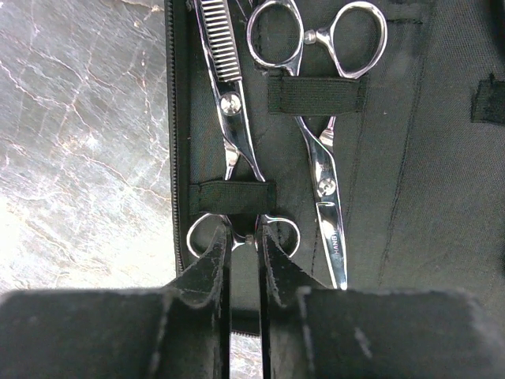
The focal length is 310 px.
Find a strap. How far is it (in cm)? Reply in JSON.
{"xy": [216, 197], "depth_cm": 14.1}
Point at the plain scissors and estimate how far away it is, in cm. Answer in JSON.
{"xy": [319, 148], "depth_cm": 13.8}
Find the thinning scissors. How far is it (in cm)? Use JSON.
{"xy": [213, 13], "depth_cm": 11.5}
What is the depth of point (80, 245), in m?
0.155
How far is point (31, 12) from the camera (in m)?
0.122
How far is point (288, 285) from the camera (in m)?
0.082
